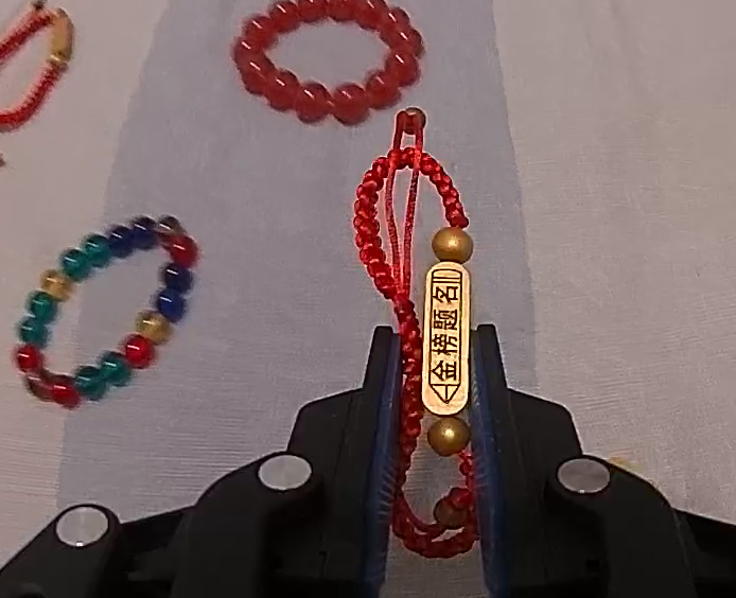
In this photo, of the point at [444, 356] and the point at [620, 328], the one closer to the camera is the point at [444, 356].
In camera coordinates, the point at [602, 215] has a depth of 20.0cm.
Out of the point at [673, 435] and the point at [108, 298], the one further from the camera is the point at [108, 298].
The point at [630, 409] sits 17.3cm from the camera.
In camera coordinates, the point at [245, 382] has a depth of 18.9cm.
